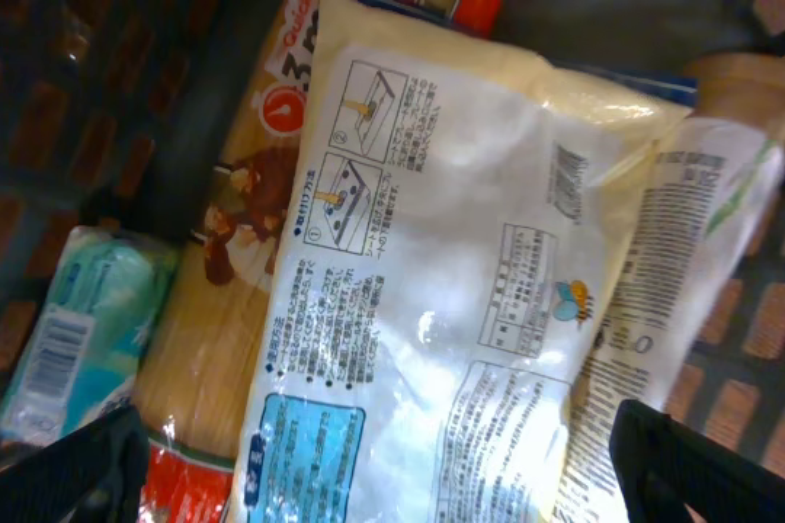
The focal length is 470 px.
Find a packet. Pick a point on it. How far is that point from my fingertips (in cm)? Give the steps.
Where the fingertips would meet: pixel (377, 429), depth ≈ 9.5 cm
Packet: pixel (476, 150), depth ≈ 15.6 cm
Ahead = object depth − fingertip depth = 15.6 − 9.5 = 6.1 cm
Right of the fingertips ≈ 3.2 cm
Down from the fingertips ≈ -7.1 cm
Total distance = √(ahead² + right² + down²) = √(6.1² + 3.2² + (-7.1)²) = 9.9 cm
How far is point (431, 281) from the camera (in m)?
0.151
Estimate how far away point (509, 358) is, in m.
0.154
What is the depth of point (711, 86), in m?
0.165
